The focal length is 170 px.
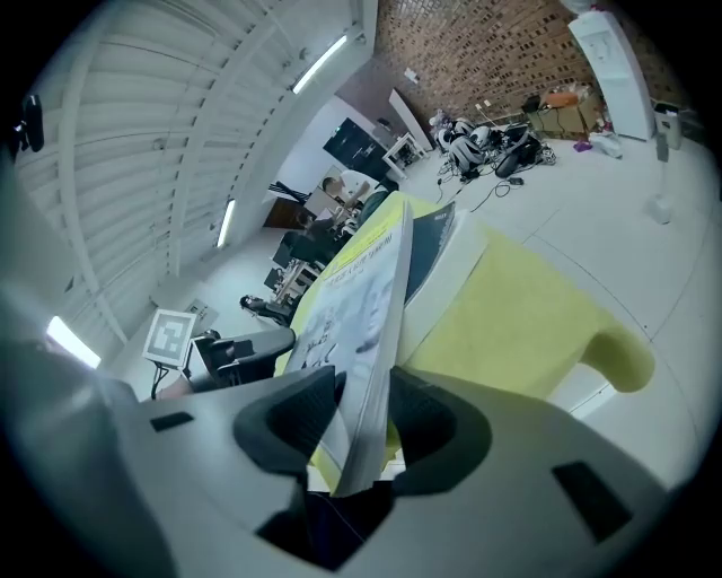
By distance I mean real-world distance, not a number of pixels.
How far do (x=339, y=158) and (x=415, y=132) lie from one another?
4.696 m

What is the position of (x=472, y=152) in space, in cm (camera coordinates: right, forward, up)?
(119.2, 135.8, 143.7)

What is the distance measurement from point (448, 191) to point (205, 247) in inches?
195.74

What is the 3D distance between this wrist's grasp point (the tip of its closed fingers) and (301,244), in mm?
2182

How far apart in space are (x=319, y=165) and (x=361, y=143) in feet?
7.202

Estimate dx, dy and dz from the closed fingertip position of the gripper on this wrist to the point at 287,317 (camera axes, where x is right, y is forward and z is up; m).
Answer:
(-1.117, 2.361, -0.417)

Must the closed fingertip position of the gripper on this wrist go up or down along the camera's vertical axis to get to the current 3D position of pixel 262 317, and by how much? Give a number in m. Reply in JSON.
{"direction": "down", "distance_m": 0.620}

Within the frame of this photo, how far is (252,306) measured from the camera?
2.321 metres

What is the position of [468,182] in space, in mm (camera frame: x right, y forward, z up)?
(1161, 1492, 1127)

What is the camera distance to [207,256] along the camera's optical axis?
10.625ft

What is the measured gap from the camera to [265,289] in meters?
3.921

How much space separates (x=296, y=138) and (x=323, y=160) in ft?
13.043

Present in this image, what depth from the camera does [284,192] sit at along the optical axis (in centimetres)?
555.7

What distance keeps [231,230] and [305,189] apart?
150.42 inches

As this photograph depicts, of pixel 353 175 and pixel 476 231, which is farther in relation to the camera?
pixel 353 175

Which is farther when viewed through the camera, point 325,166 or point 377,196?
point 325,166

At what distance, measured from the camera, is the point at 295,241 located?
79.85 inches

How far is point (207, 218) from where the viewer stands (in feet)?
8.662

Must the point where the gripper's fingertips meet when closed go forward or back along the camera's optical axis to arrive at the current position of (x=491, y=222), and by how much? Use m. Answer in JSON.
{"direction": "forward", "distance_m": 0.942}

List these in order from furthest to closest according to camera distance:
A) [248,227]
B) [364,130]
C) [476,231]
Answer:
[364,130]
[248,227]
[476,231]

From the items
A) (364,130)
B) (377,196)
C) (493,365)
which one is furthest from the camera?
(364,130)

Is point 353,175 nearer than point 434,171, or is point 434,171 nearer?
point 353,175

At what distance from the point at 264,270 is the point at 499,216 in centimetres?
487.0

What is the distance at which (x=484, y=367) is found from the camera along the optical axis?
9.0 centimetres

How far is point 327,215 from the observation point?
2.422 meters

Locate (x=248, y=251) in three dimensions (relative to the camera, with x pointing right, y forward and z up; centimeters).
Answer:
(-318.4, 430.6, 101.9)

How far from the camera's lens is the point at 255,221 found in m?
4.487
